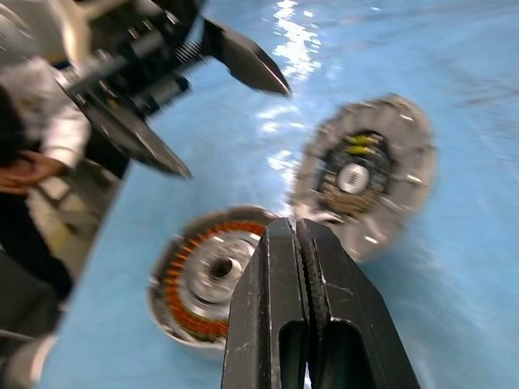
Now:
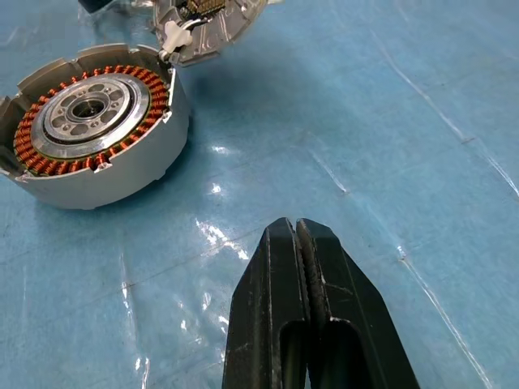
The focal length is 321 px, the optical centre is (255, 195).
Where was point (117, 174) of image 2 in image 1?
hidden
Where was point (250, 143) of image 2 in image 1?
hidden
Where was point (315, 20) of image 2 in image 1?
[453, 188]
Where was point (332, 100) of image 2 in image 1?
[454, 300]
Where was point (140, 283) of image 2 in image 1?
out of view
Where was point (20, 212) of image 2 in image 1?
[157, 329]
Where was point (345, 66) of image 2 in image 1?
[479, 259]
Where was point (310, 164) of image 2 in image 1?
hidden
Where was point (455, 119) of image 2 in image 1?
out of view
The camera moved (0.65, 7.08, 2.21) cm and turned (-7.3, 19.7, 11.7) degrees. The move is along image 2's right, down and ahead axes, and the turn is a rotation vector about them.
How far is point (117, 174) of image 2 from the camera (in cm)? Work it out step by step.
Match in image 1: hidden, so can't triangulate
Estimated depth ≈ 13.4 cm
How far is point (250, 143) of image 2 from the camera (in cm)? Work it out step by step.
Match in image 1: hidden, so can't triangulate
Estimated depth ≈ 17.0 cm
